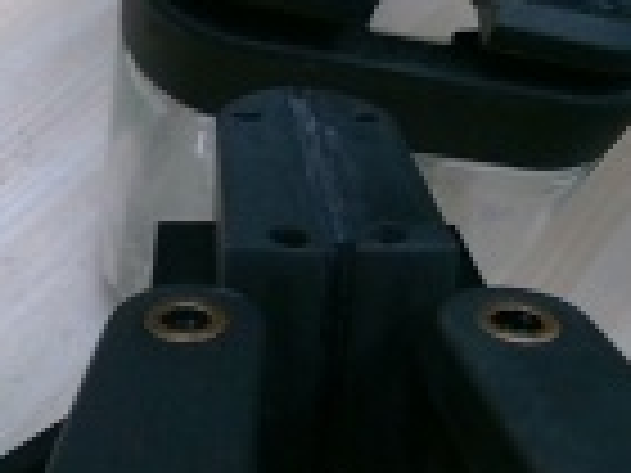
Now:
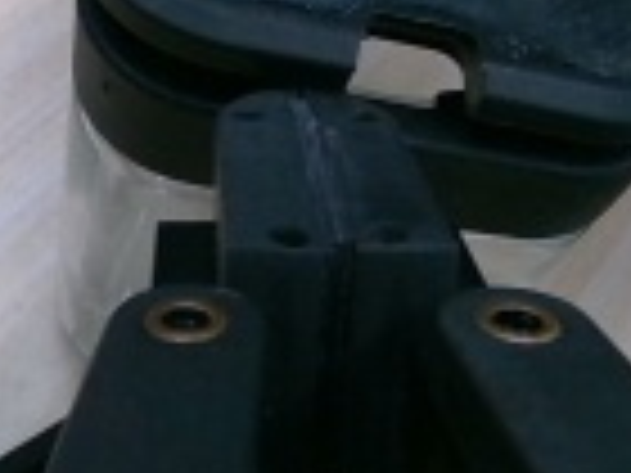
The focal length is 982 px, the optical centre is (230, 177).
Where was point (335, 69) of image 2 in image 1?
[360, 1]
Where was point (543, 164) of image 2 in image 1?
[553, 97]
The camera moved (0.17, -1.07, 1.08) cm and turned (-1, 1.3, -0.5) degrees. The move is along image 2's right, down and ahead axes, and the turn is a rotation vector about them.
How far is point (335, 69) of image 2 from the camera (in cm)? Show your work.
Same point in image 1: (360, 1)
Lens distortion: small
Without the rotation = (360, 1) rotated by (1, -1.3, 0.5) degrees = (339, -15)
Disparity in y = -15 - 69 = -84 px
Pixels from centre = -15 - 177 = -192 px
Depth = (focal length × move down - pixels from centre × move ahead) / disparity = (982 × (-1.07) - (-192) × 1.08) / (-84) = (-1050.74 - (-207.36)) / (-84) = -843.38 / (-84) = 10.0 cm
